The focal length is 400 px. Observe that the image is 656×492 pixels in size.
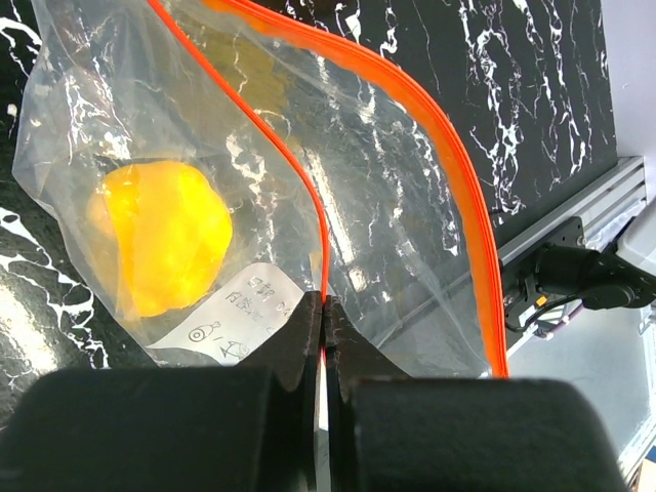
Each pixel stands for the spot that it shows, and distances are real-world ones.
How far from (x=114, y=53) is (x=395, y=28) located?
248mm

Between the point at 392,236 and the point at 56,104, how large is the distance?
0.293 metres

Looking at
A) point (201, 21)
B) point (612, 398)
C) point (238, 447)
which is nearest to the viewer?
point (238, 447)

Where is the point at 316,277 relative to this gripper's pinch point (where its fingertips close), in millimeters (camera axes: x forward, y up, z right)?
(218, -6, -10)

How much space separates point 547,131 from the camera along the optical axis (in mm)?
518

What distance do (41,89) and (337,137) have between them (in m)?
0.222

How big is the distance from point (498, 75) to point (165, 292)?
42.7cm

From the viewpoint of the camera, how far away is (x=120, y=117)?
0.906 feet

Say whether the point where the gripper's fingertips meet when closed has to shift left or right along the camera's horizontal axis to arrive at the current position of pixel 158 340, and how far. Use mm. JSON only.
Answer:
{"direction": "left", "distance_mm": 119}

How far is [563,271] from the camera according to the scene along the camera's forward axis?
48.1 cm

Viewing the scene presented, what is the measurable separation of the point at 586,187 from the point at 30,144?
66.5cm

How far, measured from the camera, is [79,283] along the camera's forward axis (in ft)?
0.881

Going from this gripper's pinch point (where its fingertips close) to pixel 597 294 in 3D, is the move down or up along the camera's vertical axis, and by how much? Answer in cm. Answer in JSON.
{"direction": "down", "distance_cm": 3.1}

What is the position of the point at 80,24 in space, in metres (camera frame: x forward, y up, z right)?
(0.255, 0.146, -0.161)

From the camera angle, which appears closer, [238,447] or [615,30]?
[238,447]

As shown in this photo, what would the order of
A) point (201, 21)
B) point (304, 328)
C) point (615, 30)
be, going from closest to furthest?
point (304, 328)
point (201, 21)
point (615, 30)

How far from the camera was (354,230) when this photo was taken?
0.381 metres

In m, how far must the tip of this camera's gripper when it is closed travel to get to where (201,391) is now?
0.116

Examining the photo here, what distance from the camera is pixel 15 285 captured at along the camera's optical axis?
251 millimetres

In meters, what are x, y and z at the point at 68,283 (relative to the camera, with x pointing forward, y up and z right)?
(0.265, -0.023, -0.175)

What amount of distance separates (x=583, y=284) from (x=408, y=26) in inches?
13.67

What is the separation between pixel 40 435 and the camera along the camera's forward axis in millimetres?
31

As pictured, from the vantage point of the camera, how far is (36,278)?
0.256 meters

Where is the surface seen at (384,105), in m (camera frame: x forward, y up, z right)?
(0.383, 0.139, 0.053)

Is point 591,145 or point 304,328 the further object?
point 591,145

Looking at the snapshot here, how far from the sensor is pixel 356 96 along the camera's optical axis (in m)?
0.366
